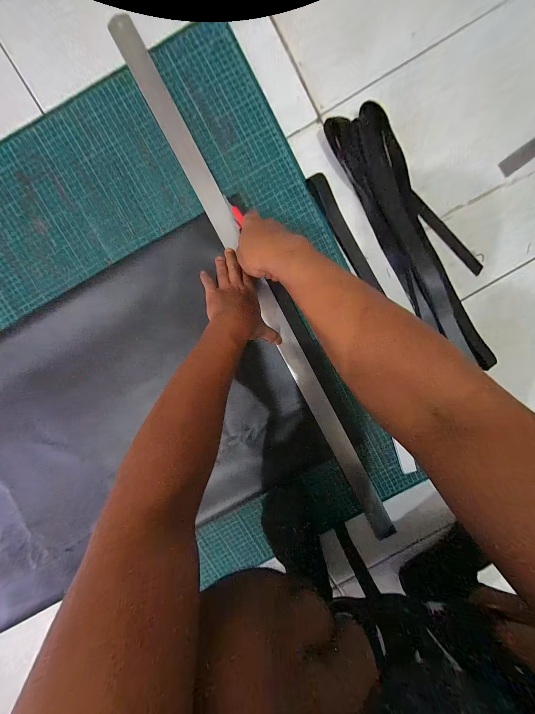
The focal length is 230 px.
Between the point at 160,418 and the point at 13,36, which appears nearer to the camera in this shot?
the point at 160,418

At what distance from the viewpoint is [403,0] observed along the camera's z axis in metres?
0.405

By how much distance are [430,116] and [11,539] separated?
1110 mm

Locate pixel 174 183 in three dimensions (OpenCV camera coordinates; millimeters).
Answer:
(-161, -296, 408)

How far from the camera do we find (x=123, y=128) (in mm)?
399

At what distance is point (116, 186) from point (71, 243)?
0.127 meters

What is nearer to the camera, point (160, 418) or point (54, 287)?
point (160, 418)

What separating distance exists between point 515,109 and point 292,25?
405mm

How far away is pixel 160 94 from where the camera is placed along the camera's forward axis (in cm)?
39.3

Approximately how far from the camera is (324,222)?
419mm

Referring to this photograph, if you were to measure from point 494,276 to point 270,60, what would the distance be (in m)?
0.539

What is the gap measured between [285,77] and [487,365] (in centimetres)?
61.3

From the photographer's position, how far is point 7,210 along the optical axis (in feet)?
1.332

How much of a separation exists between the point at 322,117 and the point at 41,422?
2.469ft

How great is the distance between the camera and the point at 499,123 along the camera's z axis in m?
0.422

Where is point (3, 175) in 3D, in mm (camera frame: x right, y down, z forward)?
(-446, -305, 398)

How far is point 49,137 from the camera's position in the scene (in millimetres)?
397

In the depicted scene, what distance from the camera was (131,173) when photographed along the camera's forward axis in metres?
0.405

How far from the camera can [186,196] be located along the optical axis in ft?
1.345

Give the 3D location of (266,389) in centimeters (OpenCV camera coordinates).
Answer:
(-0.3, 6.4, 44.5)
